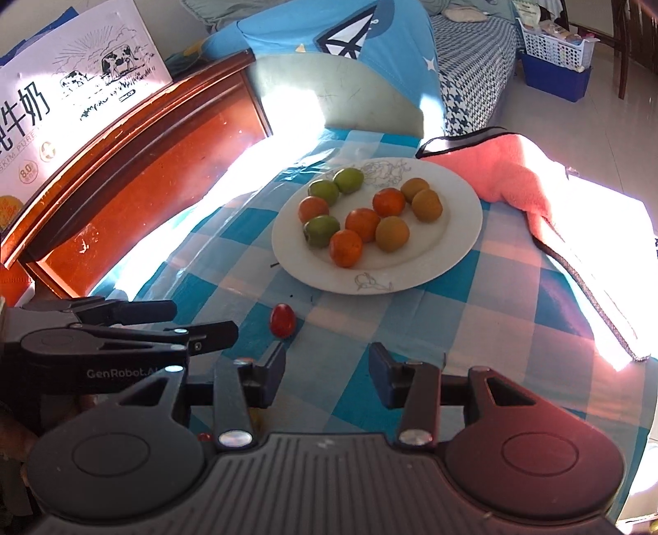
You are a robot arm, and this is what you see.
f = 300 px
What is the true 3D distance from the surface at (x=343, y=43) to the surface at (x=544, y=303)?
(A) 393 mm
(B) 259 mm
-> A
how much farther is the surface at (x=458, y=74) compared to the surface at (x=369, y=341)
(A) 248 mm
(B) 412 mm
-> A
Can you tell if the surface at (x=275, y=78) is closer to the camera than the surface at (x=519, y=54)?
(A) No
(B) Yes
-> B
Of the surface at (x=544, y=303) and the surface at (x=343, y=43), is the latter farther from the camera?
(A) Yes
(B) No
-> A
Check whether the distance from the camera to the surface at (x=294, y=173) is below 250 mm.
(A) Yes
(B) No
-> B
